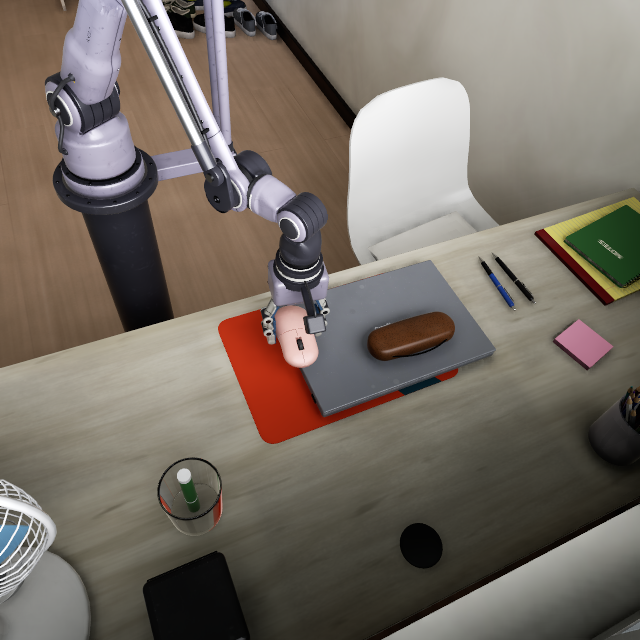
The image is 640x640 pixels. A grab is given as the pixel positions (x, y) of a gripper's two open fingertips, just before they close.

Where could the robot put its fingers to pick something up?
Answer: [[567, 323], [605, 359]]

